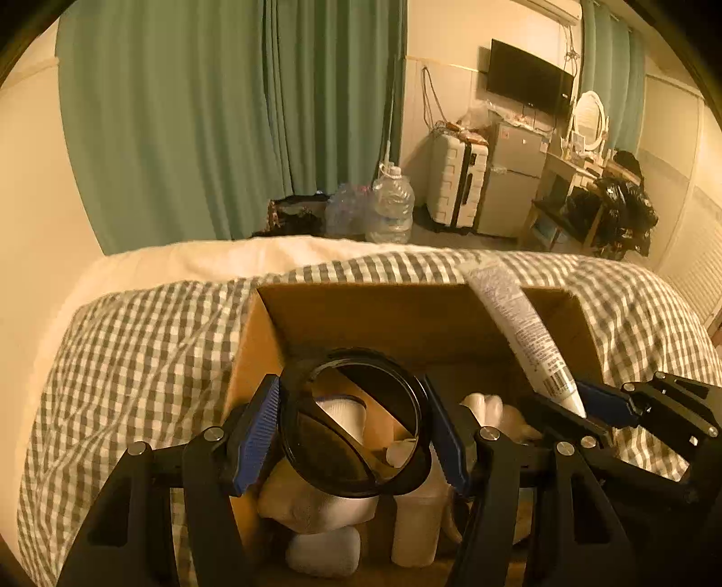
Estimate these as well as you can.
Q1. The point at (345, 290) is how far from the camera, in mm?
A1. 171 millimeters

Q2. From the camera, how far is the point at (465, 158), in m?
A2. 1.396 meters

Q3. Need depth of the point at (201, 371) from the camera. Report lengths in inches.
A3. 9.2 inches

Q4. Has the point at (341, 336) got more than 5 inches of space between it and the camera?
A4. yes

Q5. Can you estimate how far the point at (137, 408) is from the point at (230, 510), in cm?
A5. 24.9 centimeters

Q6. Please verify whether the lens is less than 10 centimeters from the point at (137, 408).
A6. no

